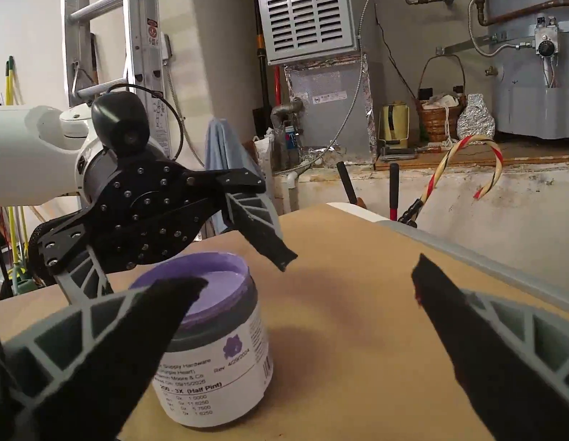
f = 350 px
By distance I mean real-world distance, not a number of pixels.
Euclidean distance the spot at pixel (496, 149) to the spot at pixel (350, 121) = 59.0 centimetres
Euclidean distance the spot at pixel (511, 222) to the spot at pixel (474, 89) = 71.8 centimetres
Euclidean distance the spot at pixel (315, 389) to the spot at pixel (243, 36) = 174.9 centimetres
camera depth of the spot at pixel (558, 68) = 102.7 centimetres
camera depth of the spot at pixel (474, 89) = 150.0 centimetres
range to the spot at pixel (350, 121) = 142.2 centimetres
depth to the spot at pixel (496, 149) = 104.6 centimetres
